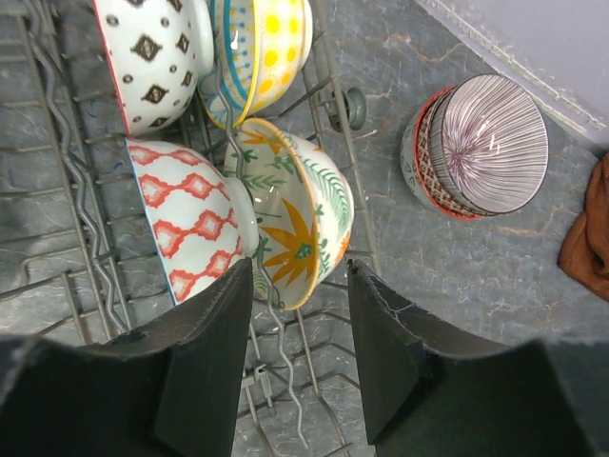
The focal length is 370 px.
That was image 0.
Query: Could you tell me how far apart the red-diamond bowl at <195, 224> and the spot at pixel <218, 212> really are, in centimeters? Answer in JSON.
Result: {"result_cm": 1.4}
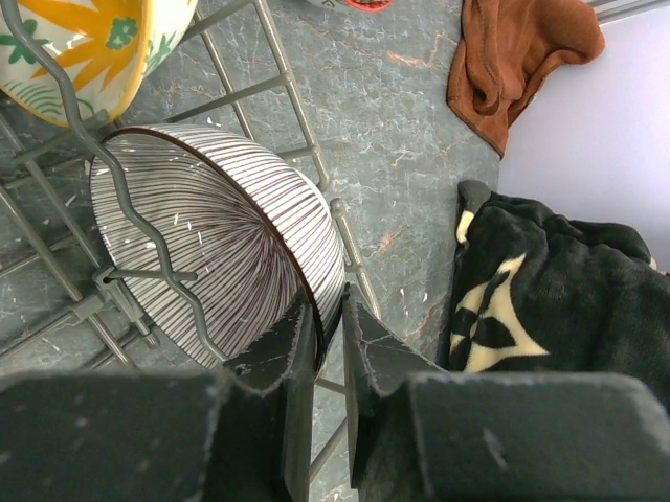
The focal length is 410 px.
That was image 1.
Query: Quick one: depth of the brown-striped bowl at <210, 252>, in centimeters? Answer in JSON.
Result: {"result_cm": 18.8}
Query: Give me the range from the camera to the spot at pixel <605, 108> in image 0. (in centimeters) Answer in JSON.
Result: {"result_cm": 44.8}
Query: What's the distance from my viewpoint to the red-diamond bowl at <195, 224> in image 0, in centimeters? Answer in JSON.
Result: {"result_cm": 17.4}
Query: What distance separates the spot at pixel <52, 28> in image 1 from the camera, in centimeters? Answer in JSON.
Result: {"result_cm": 14.8}
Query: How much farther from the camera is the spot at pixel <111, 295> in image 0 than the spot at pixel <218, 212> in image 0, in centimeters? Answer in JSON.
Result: {"result_cm": 7.6}
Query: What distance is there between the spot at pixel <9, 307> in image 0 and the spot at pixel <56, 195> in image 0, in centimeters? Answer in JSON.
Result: {"result_cm": 7.8}
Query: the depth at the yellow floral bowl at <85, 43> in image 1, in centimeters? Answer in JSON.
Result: {"result_cm": 15.0}
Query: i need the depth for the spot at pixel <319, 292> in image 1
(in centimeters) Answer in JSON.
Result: {"result_cm": 12.2}
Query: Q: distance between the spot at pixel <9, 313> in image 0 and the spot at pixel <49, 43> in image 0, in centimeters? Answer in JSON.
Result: {"result_cm": 18.1}
